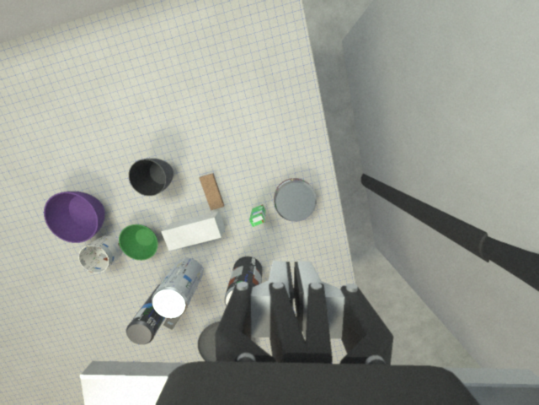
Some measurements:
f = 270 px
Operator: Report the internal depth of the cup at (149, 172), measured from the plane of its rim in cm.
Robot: 6.4 cm.
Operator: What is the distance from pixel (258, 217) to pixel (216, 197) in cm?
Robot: 11.3 cm.
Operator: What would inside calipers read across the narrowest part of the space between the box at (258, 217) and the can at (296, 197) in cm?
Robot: 2.3 cm.
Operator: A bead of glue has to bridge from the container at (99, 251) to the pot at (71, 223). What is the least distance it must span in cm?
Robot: 0.9 cm.
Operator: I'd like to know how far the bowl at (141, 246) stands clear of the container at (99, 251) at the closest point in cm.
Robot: 1.8 cm.
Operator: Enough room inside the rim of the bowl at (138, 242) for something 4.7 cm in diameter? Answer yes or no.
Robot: Yes.
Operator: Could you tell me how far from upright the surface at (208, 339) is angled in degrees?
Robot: 88°.
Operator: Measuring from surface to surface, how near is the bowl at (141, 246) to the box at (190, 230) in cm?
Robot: 2.4 cm.
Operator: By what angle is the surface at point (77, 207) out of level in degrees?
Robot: 0°.
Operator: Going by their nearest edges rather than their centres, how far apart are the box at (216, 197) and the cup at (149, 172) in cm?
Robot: 4.9 cm.
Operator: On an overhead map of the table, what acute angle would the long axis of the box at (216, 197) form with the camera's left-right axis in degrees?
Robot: 74°.
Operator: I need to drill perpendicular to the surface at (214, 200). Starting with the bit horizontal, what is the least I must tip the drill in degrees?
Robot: 90°.
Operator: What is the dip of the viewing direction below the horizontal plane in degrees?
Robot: 75°.
